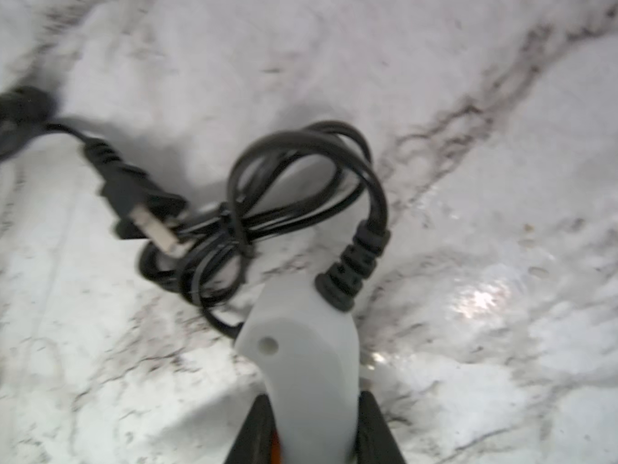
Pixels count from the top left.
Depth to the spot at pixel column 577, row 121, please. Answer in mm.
96
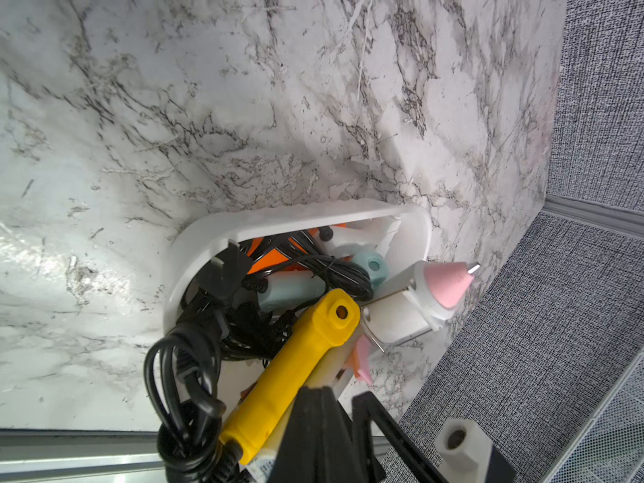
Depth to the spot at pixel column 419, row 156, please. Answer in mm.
319
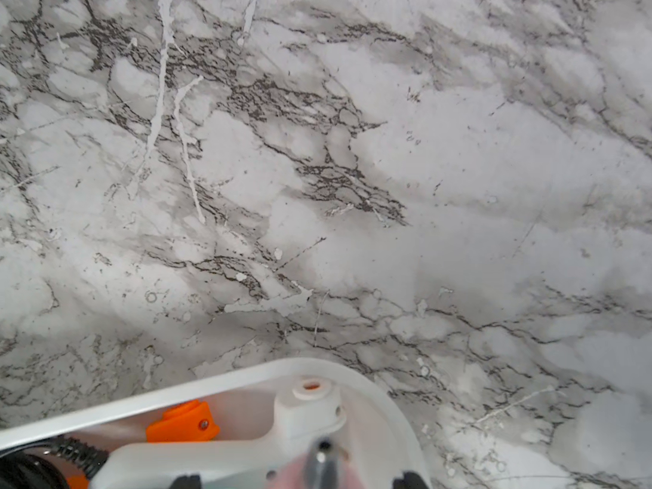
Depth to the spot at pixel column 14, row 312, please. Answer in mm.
188
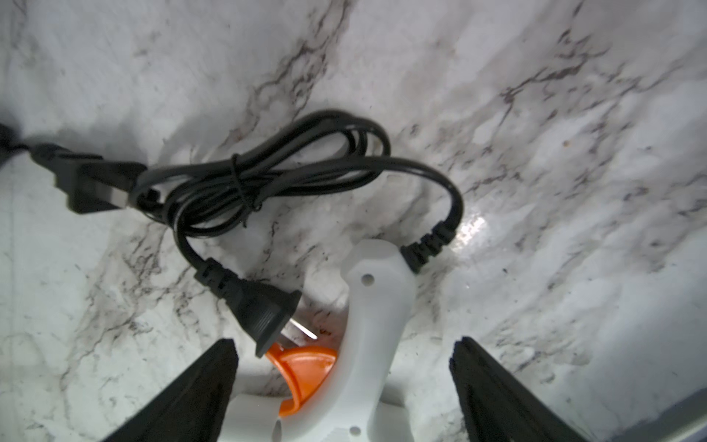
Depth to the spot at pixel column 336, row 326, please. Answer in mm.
119
